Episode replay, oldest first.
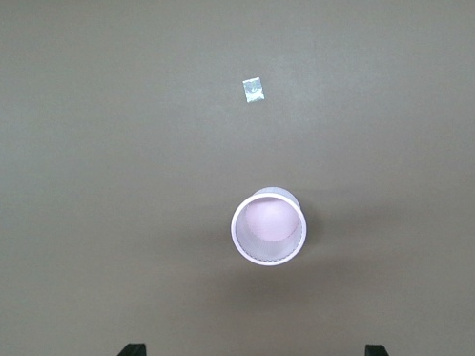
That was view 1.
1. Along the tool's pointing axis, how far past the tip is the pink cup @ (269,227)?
14.3 in.
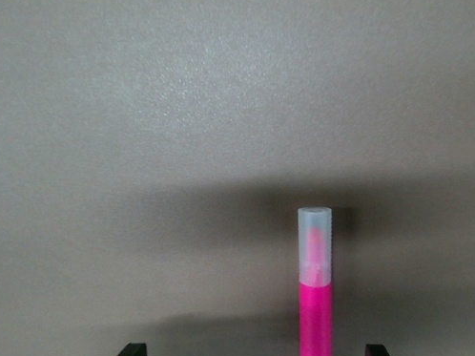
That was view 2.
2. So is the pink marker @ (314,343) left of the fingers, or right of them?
Right.
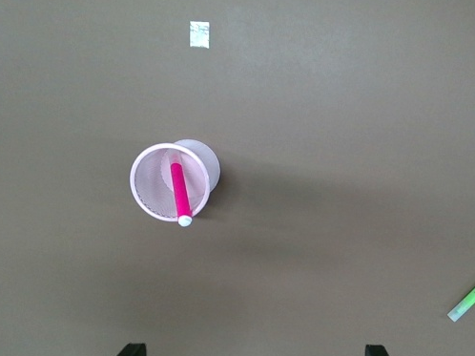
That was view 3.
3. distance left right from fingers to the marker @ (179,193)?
4.3 in to the left.
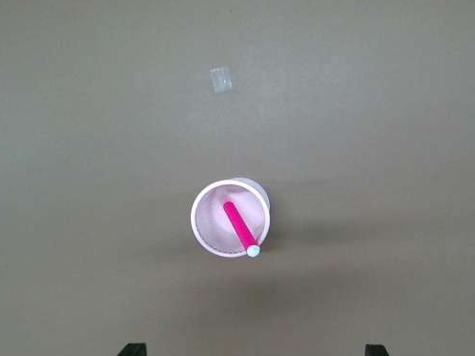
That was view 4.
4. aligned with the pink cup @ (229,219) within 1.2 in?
No.
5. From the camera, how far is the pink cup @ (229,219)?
18.3 in.
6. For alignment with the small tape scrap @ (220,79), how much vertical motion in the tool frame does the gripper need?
8.3 in up.
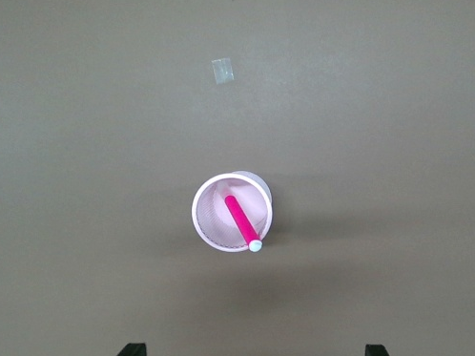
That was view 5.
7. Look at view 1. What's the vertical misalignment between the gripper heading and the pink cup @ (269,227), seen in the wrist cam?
0.4 in up.
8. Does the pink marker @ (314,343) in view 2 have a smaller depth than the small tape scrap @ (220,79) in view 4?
Yes.
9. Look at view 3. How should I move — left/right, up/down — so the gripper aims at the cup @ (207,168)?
3.1 in to the left / 3.6 in up.
